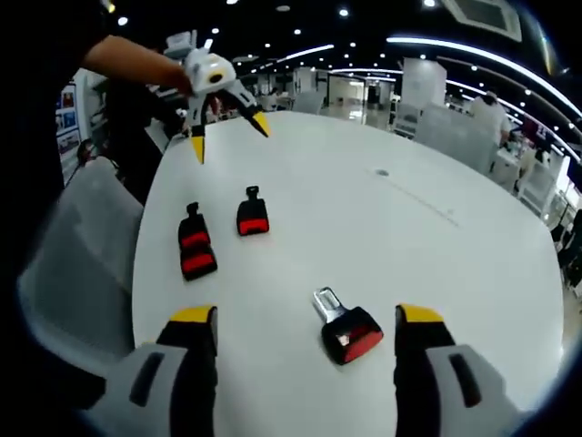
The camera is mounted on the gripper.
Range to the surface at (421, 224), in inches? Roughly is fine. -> 12 in.
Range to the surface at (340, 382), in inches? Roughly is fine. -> 5 in.
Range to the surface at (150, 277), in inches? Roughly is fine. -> 9 in.
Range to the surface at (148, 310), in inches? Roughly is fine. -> 7 in.
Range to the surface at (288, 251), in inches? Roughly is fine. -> 11 in.
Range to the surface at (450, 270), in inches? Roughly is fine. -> 9 in.
